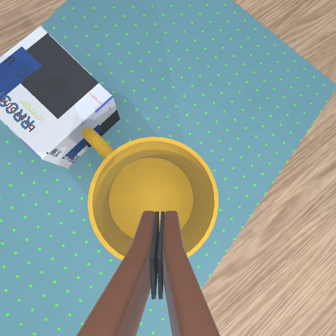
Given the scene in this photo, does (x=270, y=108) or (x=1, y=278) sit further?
(x=270, y=108)

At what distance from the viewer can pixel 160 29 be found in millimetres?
282

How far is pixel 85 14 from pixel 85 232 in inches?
9.16

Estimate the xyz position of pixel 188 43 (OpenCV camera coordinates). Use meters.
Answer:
(0.024, -0.142, 0.283)

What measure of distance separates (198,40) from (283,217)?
0.223 m

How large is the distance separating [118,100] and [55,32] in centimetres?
9.7

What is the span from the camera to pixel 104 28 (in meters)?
0.276

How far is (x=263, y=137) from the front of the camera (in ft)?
0.915

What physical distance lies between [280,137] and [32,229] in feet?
0.913

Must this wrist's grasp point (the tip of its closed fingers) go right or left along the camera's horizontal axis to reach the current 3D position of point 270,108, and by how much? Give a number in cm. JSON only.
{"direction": "right", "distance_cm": 12.3}

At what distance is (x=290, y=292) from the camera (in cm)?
26.5

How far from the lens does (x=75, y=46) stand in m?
0.270

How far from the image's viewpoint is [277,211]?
273 millimetres

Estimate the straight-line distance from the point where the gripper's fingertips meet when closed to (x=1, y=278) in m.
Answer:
0.200

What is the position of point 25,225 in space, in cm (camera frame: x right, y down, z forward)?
(-13.7, 5.6, 24.6)

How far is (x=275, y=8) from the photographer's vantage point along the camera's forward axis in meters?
0.301

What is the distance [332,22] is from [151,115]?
0.262 m

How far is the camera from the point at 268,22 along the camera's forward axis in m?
0.298

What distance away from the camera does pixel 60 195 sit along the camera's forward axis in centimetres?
25.2

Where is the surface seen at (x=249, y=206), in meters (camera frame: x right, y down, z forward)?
(0.089, 0.042, 0.268)

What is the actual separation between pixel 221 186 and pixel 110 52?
0.621 ft
